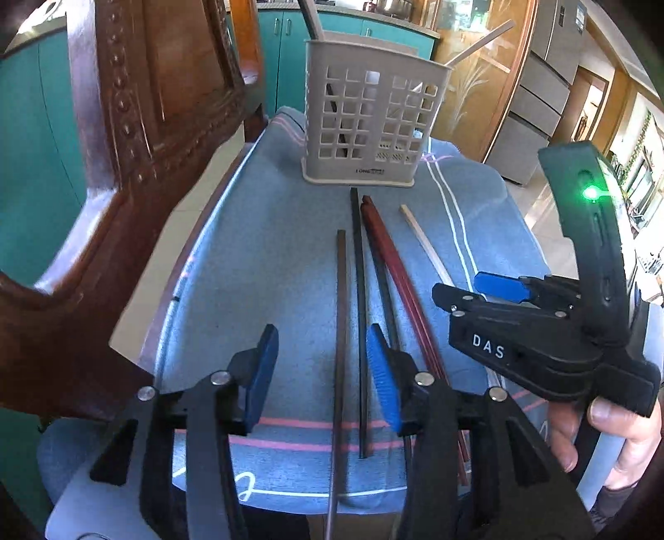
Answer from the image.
depth from camera for the point at (137,217)
Use millimetres. A rough figure will do. Reply in plain English.
Answer:
From where the picture was taken, the point at (137,217) is about 103 mm away.
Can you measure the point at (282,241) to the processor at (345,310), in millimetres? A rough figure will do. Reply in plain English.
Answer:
This image doesn't seem to have a processor in it.
Where in the image do you see a black chopstick, and how far from the camera (in millimetres)?
Answer:
(360,312), 174 mm
Depth check: which is nearer the camera, the point at (426,278) or the point at (410,352)? Reply in plain English.
Answer:
Depth-wise, of the point at (426,278) and the point at (410,352), the nearer is the point at (410,352).
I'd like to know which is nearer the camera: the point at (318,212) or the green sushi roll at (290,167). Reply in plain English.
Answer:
I'd need a view that shows the green sushi roll, and this one doesn't.
Next, the distance between the point at (512,241) and the blue towel at (270,249). Use millimetres. A rough figure will do. Reply in plain English.
Answer:
distance from the point at (512,241) to the blue towel at (270,249) is roughly 276 mm
Locate a dark brown chopstick with one point.
Answer:
(340,332)
